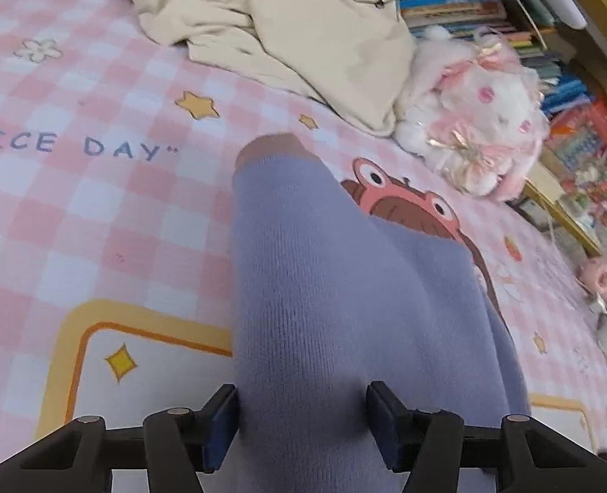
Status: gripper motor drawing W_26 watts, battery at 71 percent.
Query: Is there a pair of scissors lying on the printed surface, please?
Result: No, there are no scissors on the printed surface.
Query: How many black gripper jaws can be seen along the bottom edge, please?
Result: Two
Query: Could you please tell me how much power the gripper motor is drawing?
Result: W_26 watts
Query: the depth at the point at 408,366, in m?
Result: 0.162
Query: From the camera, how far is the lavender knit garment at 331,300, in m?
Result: 0.147
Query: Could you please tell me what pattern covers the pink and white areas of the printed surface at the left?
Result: Gingham check
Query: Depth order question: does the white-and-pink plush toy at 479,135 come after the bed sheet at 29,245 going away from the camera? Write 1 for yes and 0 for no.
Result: 1
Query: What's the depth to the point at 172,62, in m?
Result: 0.302
